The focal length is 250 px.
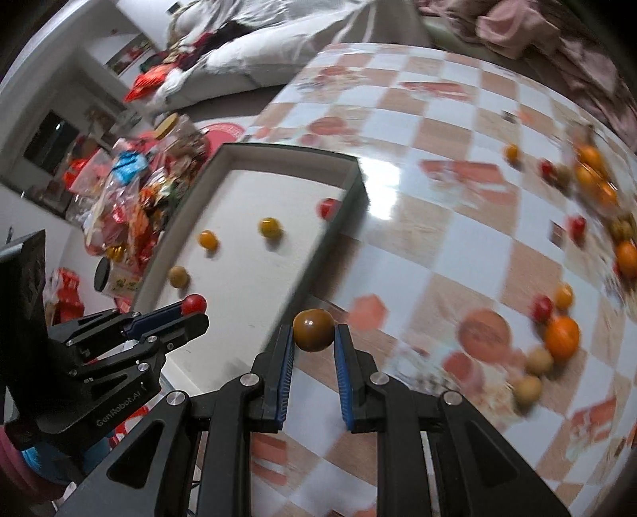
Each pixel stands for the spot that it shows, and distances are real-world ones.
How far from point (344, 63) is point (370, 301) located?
0.434 metres

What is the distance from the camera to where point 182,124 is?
1.927ft

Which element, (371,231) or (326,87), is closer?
(371,231)

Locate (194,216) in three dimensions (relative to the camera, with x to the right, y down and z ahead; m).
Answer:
(-0.163, -0.077, 0.306)

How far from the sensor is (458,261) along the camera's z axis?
182 millimetres

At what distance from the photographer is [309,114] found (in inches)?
11.95

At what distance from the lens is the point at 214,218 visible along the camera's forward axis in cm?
29.3

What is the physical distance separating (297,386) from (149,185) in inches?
30.34

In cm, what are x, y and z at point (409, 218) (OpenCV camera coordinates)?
(8.8, -4.9, 20.9)

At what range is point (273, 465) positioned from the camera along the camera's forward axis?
0.588ft

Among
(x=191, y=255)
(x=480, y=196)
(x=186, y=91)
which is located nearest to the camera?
(x=480, y=196)

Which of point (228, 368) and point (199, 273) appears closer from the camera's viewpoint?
point (228, 368)

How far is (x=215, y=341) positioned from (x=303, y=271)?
0.128m

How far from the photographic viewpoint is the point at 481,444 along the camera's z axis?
4.6 centimetres

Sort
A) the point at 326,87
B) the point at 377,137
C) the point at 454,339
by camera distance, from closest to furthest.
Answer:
the point at 454,339
the point at 377,137
the point at 326,87

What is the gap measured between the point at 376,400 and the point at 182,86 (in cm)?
214.3

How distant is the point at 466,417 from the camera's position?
54 mm

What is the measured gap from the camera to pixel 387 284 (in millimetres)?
199

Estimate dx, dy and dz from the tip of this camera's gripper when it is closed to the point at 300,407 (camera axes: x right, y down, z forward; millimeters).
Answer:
(-12, 83, 62)

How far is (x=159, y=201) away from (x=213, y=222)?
0.423m

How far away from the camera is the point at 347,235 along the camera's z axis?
0.226 m

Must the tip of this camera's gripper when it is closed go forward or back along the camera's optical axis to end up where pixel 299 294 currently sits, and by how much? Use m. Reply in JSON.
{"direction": "forward", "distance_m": 0.074}

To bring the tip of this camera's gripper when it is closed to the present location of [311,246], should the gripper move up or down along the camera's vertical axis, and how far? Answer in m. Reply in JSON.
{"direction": "up", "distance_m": 0.060}

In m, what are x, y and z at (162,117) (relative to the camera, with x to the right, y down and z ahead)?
(-1.711, -1.759, 1.978)

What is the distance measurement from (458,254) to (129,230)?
0.780 metres

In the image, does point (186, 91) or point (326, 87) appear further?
point (186, 91)

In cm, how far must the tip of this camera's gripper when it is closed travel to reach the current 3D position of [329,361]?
7.9
